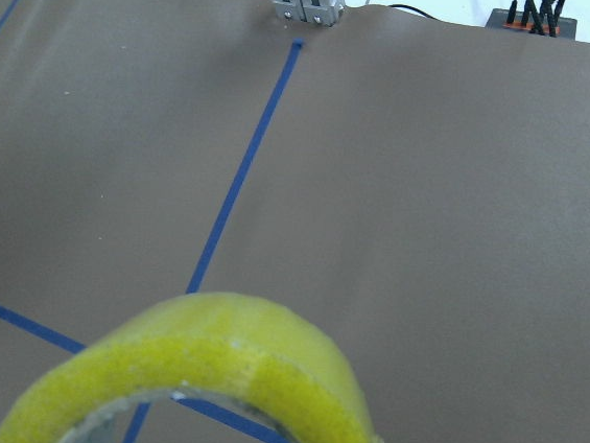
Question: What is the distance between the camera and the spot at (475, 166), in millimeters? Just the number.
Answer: 403

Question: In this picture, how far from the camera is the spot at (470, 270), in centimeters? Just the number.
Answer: 37.3

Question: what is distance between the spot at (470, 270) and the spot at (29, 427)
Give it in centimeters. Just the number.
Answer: 32.6

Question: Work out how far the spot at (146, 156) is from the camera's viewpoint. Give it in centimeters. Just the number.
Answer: 48.7

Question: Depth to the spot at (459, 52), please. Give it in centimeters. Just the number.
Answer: 44.7

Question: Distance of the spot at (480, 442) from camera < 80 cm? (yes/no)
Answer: yes

